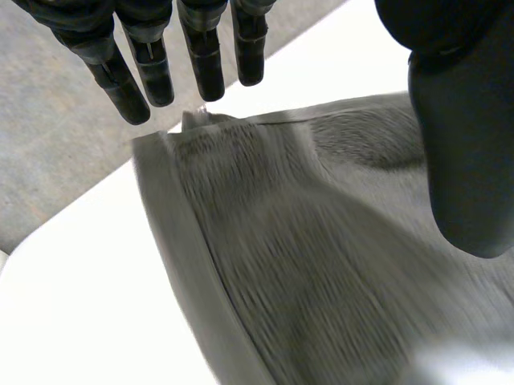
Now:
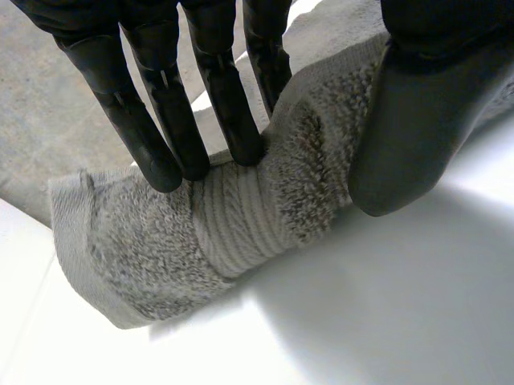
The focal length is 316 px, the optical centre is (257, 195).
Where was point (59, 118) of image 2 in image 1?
[21, 128]
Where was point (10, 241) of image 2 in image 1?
out of view
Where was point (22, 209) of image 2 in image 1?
out of view
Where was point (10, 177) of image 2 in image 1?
out of view
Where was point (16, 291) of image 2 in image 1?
out of view
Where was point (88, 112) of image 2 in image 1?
[57, 126]
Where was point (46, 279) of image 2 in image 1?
out of view
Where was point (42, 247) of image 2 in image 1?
out of view
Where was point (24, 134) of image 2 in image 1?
out of view
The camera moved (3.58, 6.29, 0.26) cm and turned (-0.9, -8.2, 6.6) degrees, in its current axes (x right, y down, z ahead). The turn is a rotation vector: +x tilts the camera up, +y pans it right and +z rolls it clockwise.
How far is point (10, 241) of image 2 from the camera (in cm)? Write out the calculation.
In image 1: out of view, so can't triangulate
Estimated depth ≈ 50.8 cm
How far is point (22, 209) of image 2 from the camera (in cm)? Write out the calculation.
In image 1: out of view, so can't triangulate
Estimated depth ≈ 59.9 cm
